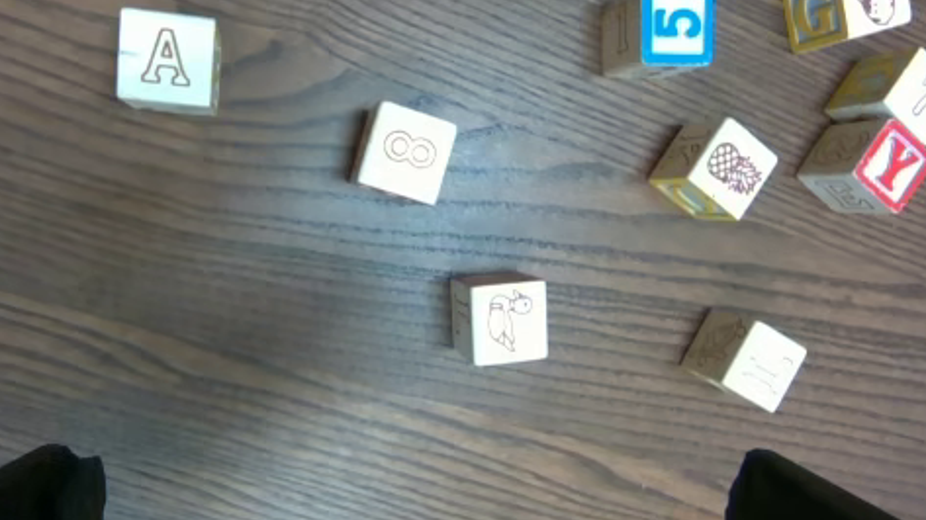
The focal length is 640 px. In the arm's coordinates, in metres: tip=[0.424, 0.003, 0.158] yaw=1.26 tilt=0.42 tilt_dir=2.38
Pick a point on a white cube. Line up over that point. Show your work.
White cube: at (498, 300)
Going straight down, the gripper lands at: (312, 312)
Offset right in the picture: about 0.067 m
Offset up in the picture: about 0.009 m
Picture right, in the arm's axes = (cos(yaw), sin(yaw)) = (cos(1.26), sin(1.26)) = (0.306, 0.952)
Picture up, in the arm's axes = (-sin(yaw), cos(yaw)) = (-0.952, 0.306)
Move = offset right * picture right + offset up * picture up = 0.067 * (0.306, 0.952) + 0.009 * (-0.952, 0.306) = (0.012, 0.067) m
New position = tip + move = (0.424, 0.003) + (0.012, 0.067) = (0.436, 0.070) m
Length of the move = sqrt(0.012^2 + 0.067^2) = 0.068 m
Lined up before the move (within 0.02 m)? 0.068 >= 0.02, so no
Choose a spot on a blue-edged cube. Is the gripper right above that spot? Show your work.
Blue-edged cube: at (658, 24)
Going straight down, the gripper lands at: (312, 312)
Offset right in the picture: about 0.127 m
Offset up in the picture: about 0.112 m
Picture right, in the arm's axes = (cos(yaw), sin(yaw)) = (cos(1.26), sin(1.26)) = (0.306, 0.952)
Picture up, in the arm's axes = (-sin(yaw), cos(yaw)) = (-0.952, 0.306)
Move = offset right * picture right + offset up * picture up = 0.127 * (0.306, 0.952) + 0.112 * (-0.952, 0.306) = (-0.068, 0.155) m
New position = tip + move = (0.424, 0.003) + (-0.068, 0.155) = (0.356, 0.158) m
Length of the move = sqrt((-0.068)^2 + 0.155^2) = 0.169 m
Lined up (within 0.02 m)? 0.169 >= 0.02, so no
